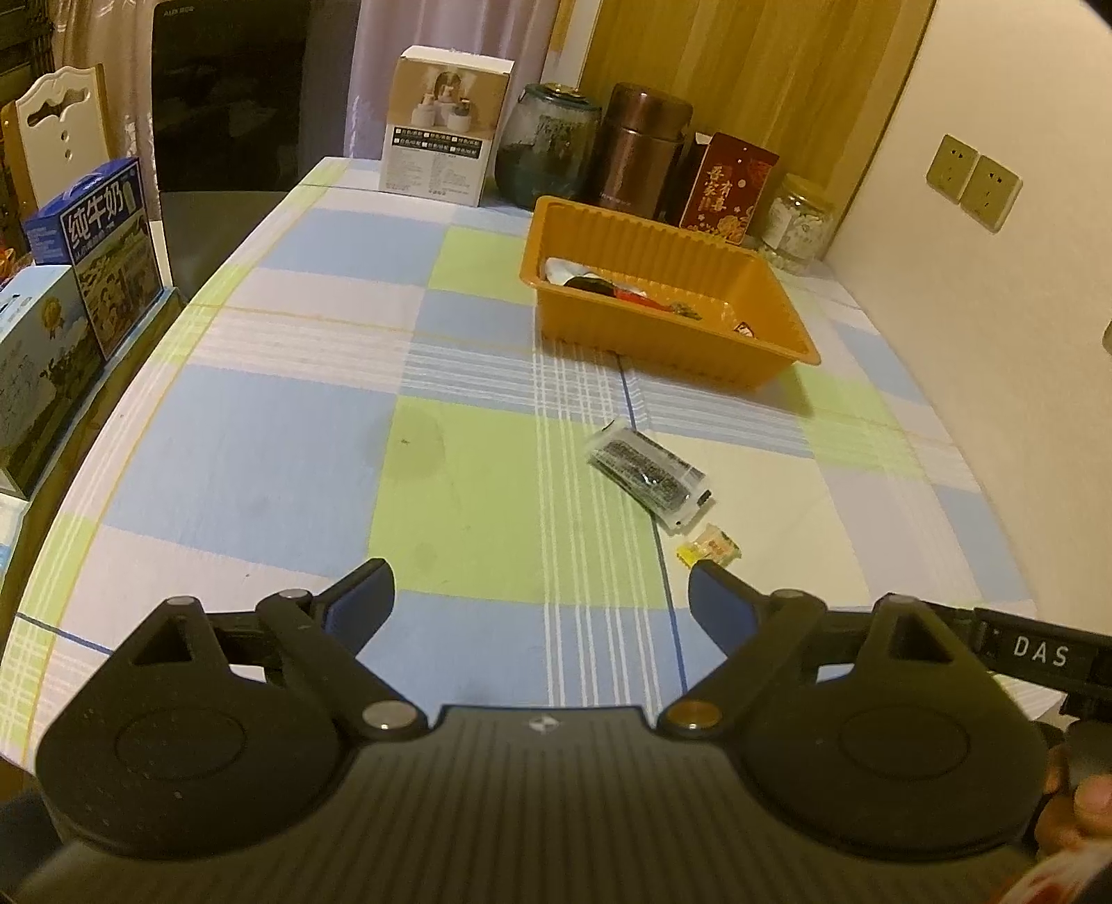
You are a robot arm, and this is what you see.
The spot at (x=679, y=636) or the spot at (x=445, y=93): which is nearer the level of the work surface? spot at (x=679, y=636)
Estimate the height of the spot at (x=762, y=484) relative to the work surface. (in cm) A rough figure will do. 0
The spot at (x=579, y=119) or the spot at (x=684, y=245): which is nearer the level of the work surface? spot at (x=684, y=245)
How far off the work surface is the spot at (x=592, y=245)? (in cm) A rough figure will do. 2
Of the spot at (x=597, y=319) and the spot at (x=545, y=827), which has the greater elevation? spot at (x=545, y=827)
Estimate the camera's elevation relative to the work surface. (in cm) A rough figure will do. 26
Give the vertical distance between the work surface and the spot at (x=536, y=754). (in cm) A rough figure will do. 19
